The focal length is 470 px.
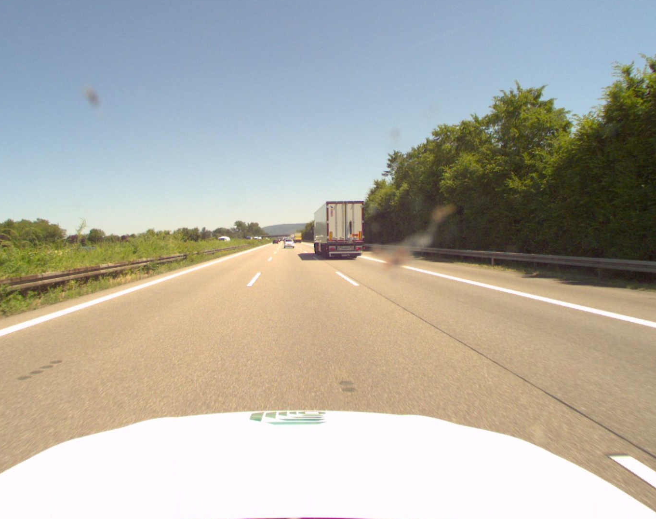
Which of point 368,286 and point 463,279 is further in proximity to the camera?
point 463,279

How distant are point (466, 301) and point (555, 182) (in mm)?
13511

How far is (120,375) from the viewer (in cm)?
516

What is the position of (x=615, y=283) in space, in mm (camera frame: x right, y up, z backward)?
(8421, -657, -14947)

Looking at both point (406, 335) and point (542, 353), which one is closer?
point (542, 353)

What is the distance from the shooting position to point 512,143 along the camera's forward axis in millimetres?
27499

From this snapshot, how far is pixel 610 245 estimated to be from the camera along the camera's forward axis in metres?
18.5

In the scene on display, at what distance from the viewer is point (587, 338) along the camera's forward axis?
732 centimetres

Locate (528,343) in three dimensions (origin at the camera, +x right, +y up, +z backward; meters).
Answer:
(2.77, -1.14, -6.97)

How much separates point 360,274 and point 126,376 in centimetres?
1526

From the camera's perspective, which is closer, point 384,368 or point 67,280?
point 384,368

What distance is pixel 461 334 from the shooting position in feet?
24.9

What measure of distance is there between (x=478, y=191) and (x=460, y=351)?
82.5ft

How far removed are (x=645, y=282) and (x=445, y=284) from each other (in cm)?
682

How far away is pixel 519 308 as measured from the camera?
10258 millimetres

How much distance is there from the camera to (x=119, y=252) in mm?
19161

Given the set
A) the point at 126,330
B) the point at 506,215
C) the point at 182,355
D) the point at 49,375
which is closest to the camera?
the point at 49,375

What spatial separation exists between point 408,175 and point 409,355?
48.8 meters

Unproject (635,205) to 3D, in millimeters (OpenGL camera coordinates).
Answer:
(10547, 1910, -17375)

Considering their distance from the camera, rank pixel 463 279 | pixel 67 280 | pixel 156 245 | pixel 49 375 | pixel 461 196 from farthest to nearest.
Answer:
pixel 461 196
pixel 156 245
pixel 463 279
pixel 67 280
pixel 49 375

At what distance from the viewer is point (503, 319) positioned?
896 centimetres

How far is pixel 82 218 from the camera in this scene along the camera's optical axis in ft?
52.5

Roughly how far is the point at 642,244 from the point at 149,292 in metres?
16.4
